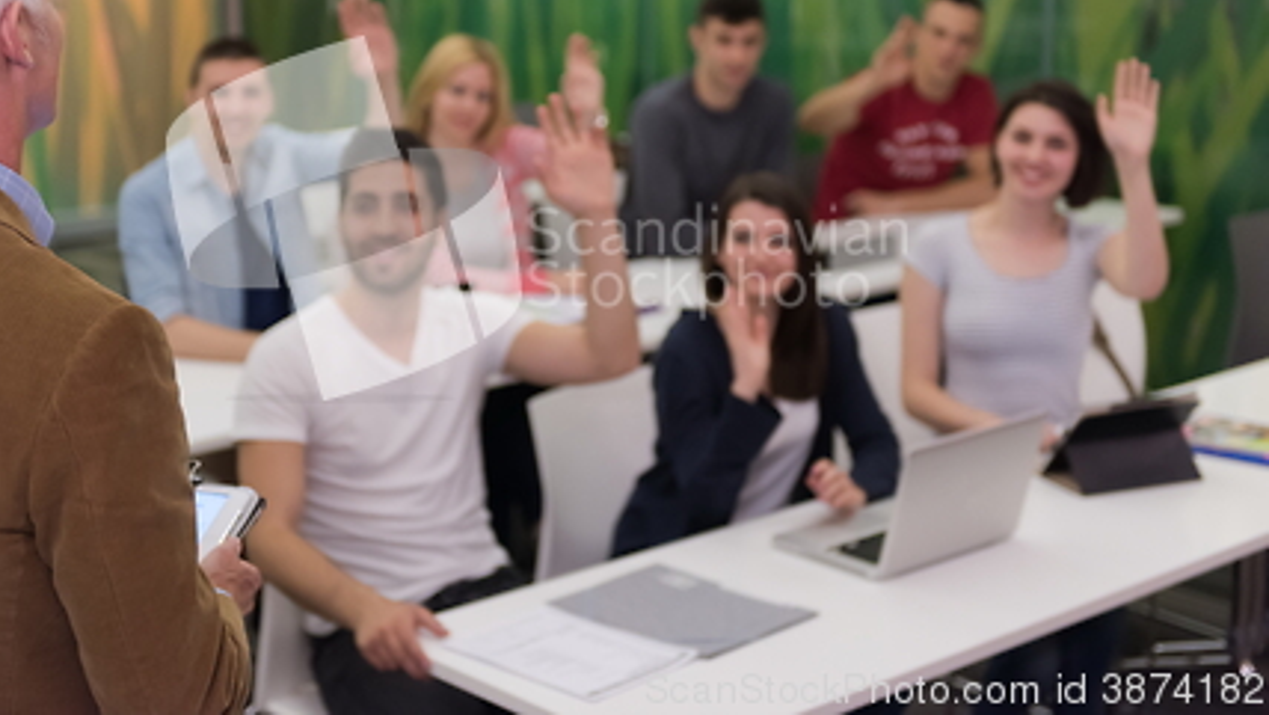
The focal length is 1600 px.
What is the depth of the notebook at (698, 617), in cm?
205.5
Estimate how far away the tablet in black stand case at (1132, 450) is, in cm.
257.0
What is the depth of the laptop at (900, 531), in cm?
219.7
